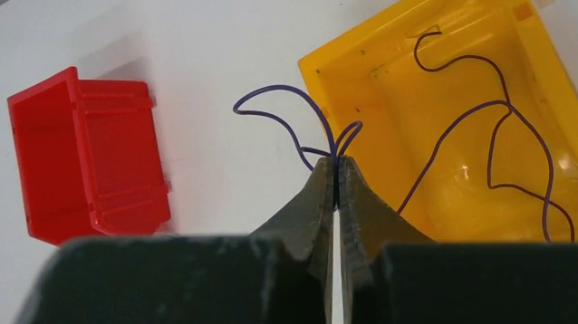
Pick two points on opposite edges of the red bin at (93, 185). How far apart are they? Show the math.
True size ≈ 13.3 cm
Edge pixels: (19, 164), (156, 143)
Apparent size = √((156 - 19)² + (164 - 143)²) = 139 px
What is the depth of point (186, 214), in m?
0.388
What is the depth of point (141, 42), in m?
0.409
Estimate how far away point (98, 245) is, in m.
0.032
